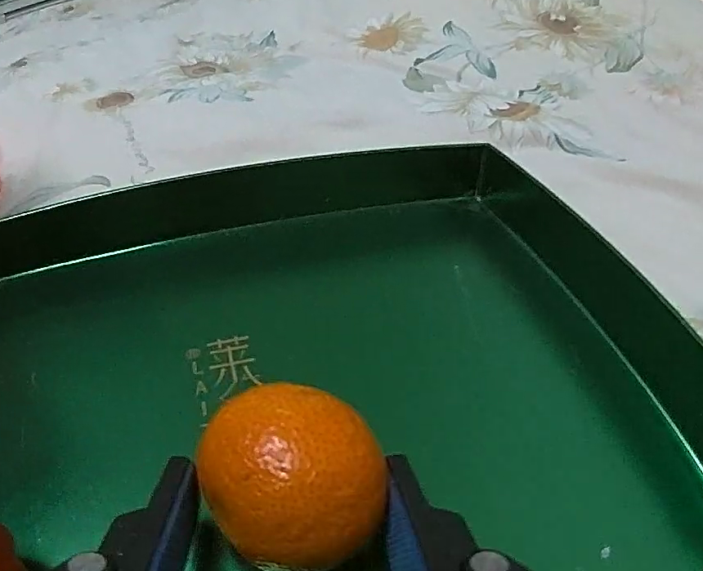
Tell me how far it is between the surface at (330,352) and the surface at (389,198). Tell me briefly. They're about 10.6 centimeters apart.
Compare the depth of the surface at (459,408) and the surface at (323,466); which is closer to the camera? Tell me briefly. It's the surface at (323,466).
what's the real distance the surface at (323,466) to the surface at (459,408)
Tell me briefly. Roughly 7.8 centimeters in a straight line.
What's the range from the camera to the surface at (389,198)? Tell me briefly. Estimated at 25.2 centimeters.
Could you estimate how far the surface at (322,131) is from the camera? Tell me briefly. 30.5 centimeters.
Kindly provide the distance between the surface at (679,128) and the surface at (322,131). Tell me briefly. About 29.2 centimeters, straight-line.
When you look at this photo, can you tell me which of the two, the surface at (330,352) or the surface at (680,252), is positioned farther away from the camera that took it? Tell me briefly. Probably the surface at (680,252).
